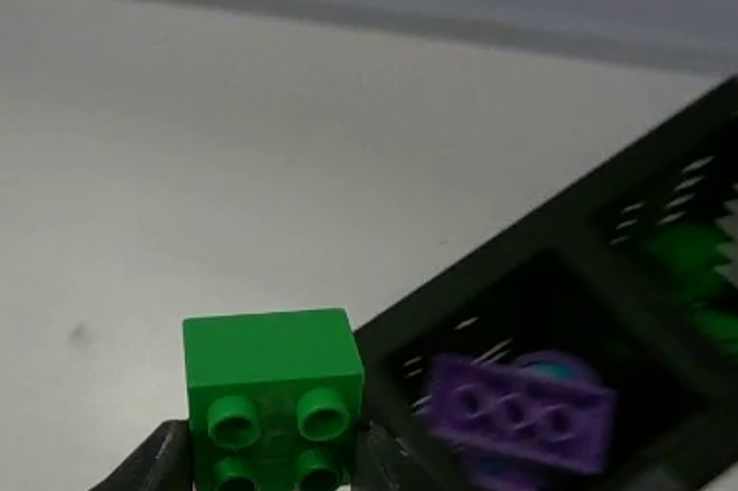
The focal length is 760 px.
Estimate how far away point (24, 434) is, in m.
0.428
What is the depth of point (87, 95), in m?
0.526
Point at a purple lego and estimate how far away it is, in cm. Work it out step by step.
Pixel: (511, 413)
Opposite edges: (429, 394), (609, 430)
Span in the image = √((609 - 429)² + (430 - 394)²) = 184 px
True span ≈ 6.3 cm
Distance from the camera = focal length × true span / span in the image = 760 × 6.3 / 184 = 26.0 cm
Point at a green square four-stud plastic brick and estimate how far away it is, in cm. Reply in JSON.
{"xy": [274, 380], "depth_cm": 13.4}
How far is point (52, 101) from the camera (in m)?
0.531
